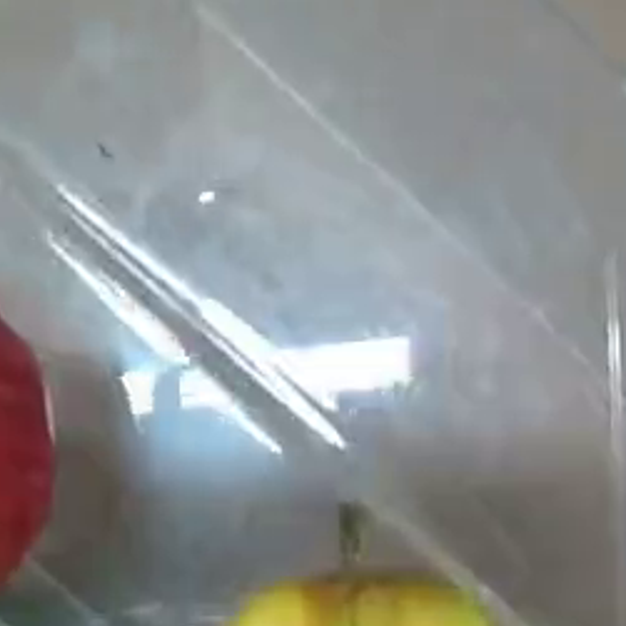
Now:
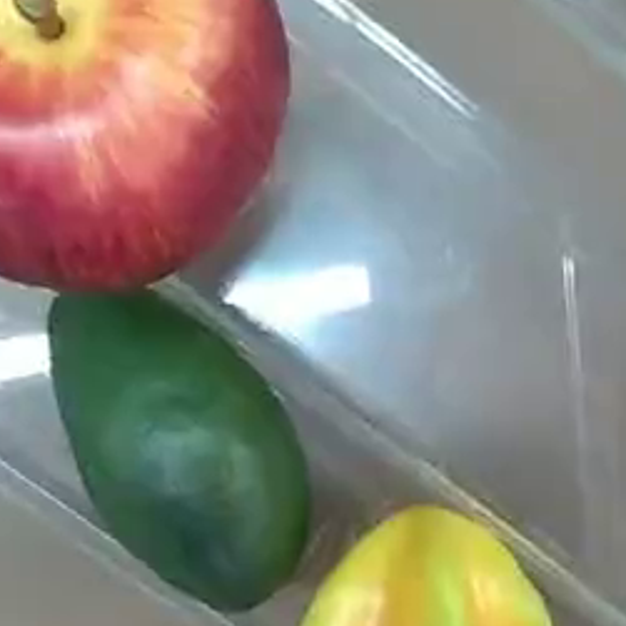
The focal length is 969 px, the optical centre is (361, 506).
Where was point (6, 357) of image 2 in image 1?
out of view
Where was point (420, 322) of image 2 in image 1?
hidden
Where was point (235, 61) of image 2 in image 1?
out of view
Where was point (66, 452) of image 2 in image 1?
out of view
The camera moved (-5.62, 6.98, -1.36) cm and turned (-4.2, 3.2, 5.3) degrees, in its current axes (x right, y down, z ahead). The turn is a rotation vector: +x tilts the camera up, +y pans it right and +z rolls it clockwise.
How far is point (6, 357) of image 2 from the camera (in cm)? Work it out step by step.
Match in image 1: out of view, so can't triangulate
Estimated depth ≈ 31.4 cm
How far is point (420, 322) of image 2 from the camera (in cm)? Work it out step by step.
Match in image 1: hidden, so can't triangulate
Estimated depth ≈ 32.0 cm
